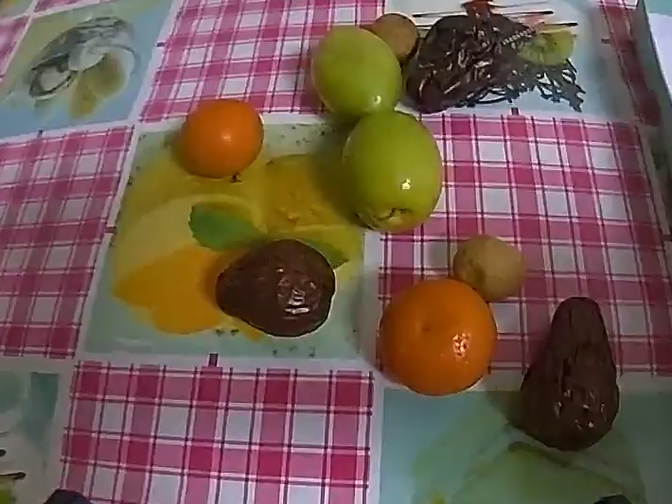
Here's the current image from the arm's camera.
For an observer opposite the camera and looking at it, does the dark brown wrinkled avocado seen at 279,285 appear to the right of the green fruit seen at 390,156? yes
Calling sorted(objects, key=lambda o: o.y) on pixel coordinates with y pointing down, which is first, the green fruit seen at 390,156 or the dark brown wrinkled avocado? the green fruit
Copying the photo's arrangement of the green fruit seen at 390,156 and the dark brown wrinkled avocado onto a shelf, which side would the dark brown wrinkled avocado occupy, left or right? left
